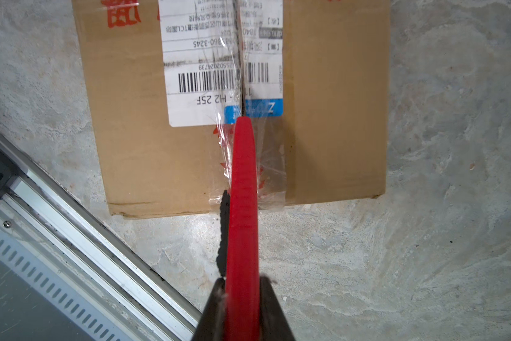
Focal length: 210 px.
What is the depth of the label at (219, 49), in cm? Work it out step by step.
True size ≈ 7.8 cm
Edge pixels: (162, 50), (282, 49)
Size in the image = sqrt((282 - 162)^2 + (50 - 49)^2) = 120 px
Depth = focal length * true size / size in the image = 210 * 7.8 / 120 = 13.7 cm
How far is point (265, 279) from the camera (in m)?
0.087
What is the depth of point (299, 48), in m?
0.135
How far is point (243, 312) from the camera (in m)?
0.065
